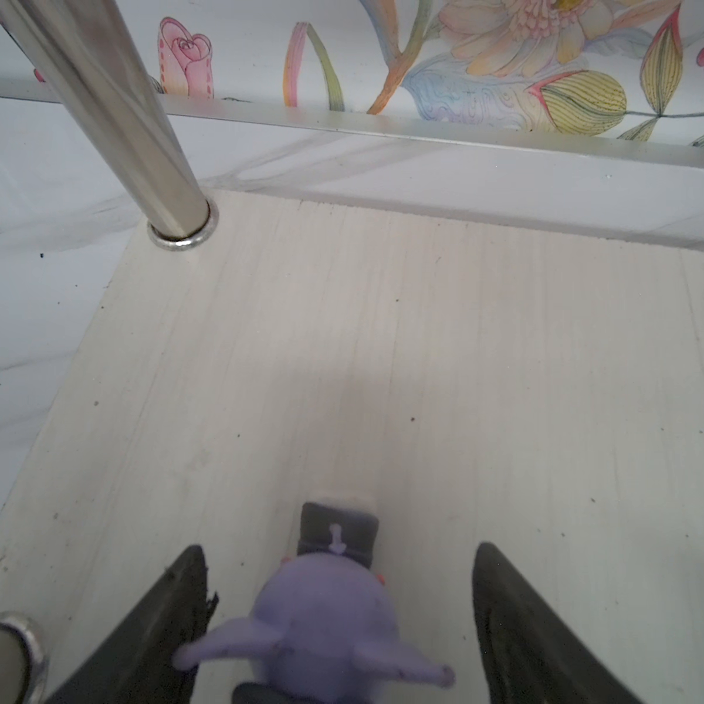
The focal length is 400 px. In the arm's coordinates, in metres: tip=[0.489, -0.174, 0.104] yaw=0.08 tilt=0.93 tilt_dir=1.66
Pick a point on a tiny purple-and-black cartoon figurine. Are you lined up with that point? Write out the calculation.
Tiny purple-and-black cartoon figurine: at (317, 636)
Going straight down, the gripper lands at: (337, 570)
Error right in the image ≈ -0.005 m
Error up in the image ≈ -0.012 m
Image right, in the arm's axes = (cos(yaw), sin(yaw)) = (cos(0.08), sin(0.08)) = (0.997, 0.080)
Image up, in the arm's axes = (-sin(yaw), cos(yaw)) = (-0.080, 0.997)
Move = error right * image right + error up * image up = -0.005 * (0.997, 0.080) + (-0.012) * (-0.080, 0.997) = (-0.004, -0.012) m
Target = tip + move = (0.489, -0.174) + (-0.004, -0.012) = (0.485, -0.186) m
Distance to move = sqrt((-0.004)^2 + (-0.012)^2) = 0.013 m
Lined up (within 0.02 m)? 0.013 < 0.02, so yes
